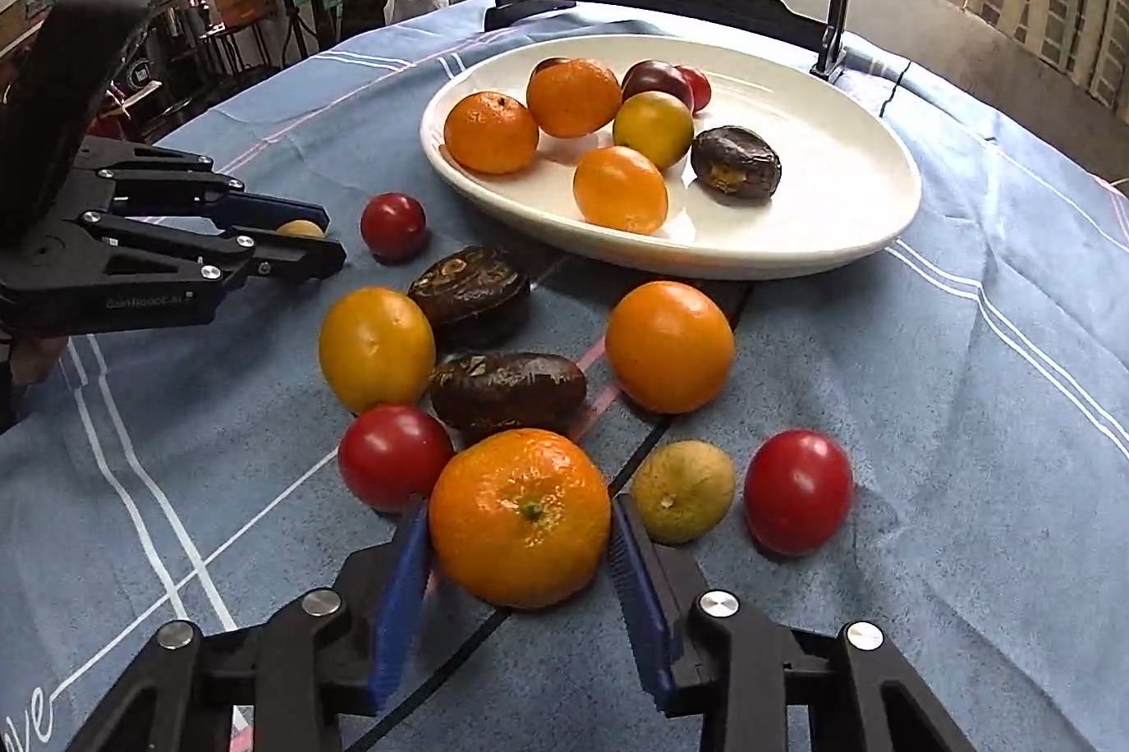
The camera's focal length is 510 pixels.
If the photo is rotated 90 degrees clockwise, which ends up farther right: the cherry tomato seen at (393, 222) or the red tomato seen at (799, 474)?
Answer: the cherry tomato
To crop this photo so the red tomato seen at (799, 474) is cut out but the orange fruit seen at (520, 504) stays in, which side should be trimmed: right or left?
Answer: right
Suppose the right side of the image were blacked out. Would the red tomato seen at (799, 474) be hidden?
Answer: yes
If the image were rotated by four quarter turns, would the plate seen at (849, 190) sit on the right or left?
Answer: right
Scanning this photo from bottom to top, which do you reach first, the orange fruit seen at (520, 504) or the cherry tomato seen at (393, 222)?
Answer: the orange fruit
